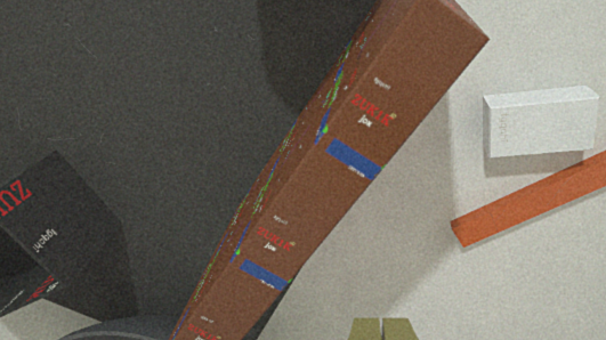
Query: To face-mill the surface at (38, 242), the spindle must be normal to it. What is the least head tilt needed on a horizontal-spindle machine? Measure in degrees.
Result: roughly 0°
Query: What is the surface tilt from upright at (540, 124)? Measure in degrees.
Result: roughly 90°
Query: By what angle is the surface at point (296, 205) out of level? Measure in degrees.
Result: roughly 0°
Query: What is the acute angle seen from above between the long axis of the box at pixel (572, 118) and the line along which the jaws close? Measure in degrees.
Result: roughly 8°
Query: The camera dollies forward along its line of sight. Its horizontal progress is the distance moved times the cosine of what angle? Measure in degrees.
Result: roughly 60°
